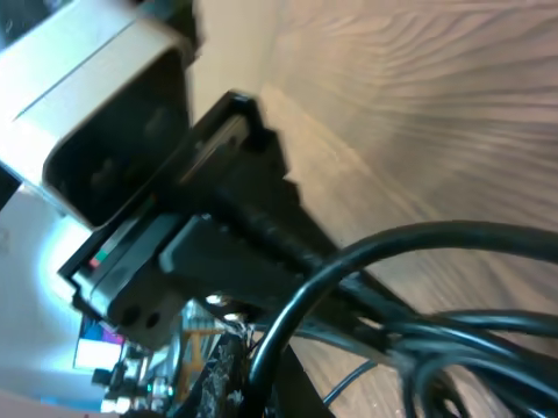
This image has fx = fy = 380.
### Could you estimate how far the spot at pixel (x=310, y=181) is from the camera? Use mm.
439mm from the camera.

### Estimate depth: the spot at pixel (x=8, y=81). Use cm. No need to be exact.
About 7cm from the camera.

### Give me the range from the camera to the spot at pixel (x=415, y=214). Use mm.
That's 257mm.

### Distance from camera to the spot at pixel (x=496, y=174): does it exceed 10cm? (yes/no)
Yes.

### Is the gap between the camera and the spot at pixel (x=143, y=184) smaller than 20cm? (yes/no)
Yes.

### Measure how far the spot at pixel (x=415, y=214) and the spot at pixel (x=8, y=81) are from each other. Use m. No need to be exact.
The distance is about 0.24m.

